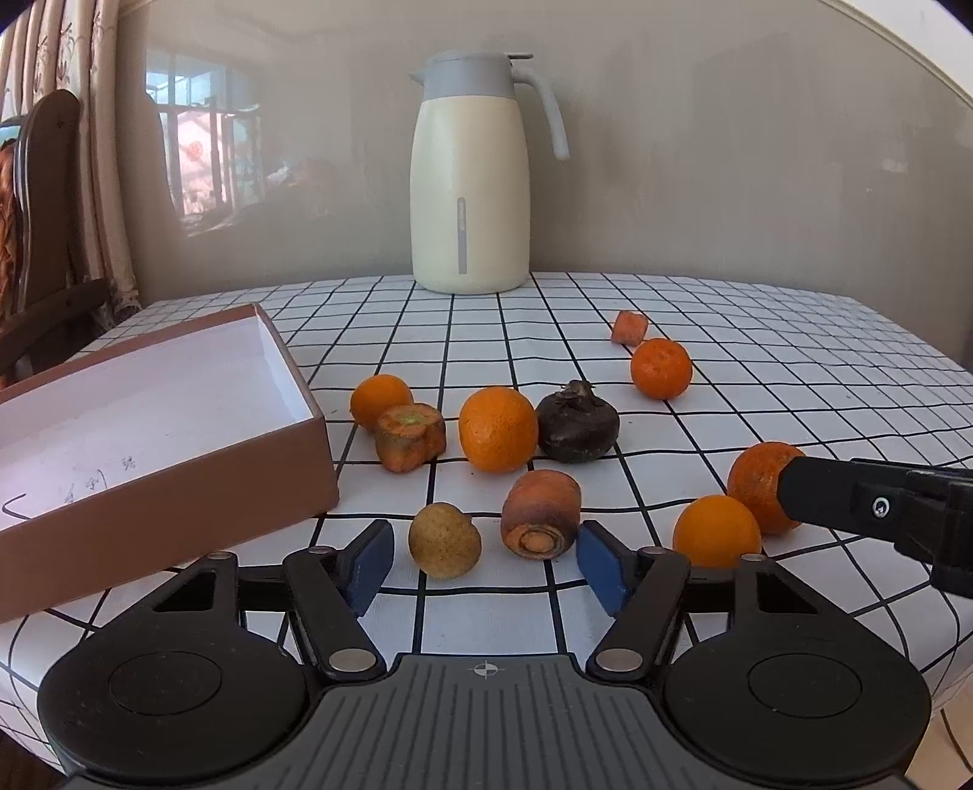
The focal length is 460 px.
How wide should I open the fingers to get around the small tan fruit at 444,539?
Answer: The small tan fruit at 444,539 has a width of 2.5 cm.
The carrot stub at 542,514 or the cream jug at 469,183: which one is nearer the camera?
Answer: From the camera's viewpoint, the closer of the carrot stub at 542,514 and the cream jug at 469,183 is the carrot stub.
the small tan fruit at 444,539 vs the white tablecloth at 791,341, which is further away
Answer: Measured from the camera, the farther of the small tan fruit at 444,539 and the white tablecloth at 791,341 is the white tablecloth.
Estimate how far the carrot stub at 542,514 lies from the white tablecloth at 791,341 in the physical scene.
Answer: The estimated distance from the carrot stub at 542,514 to the white tablecloth at 791,341 is 37.5 cm.
